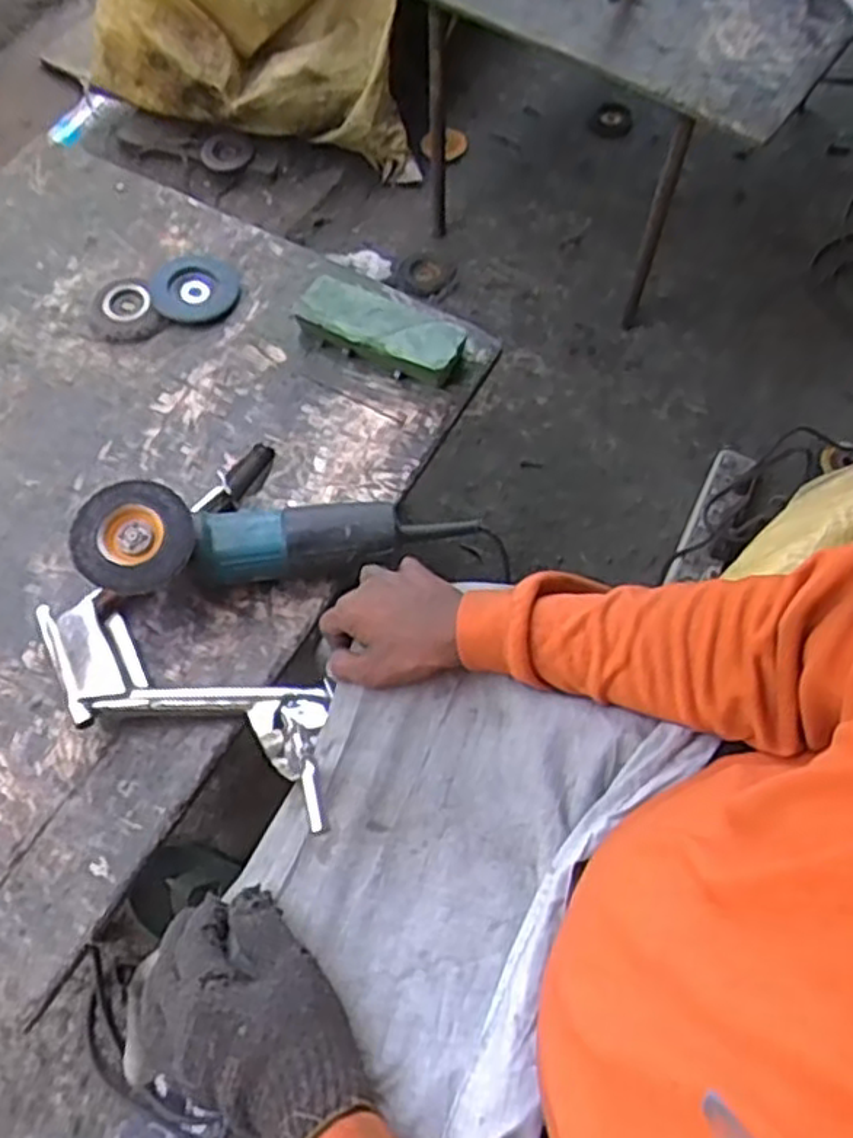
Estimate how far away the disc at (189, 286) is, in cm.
95.9
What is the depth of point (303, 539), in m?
0.744
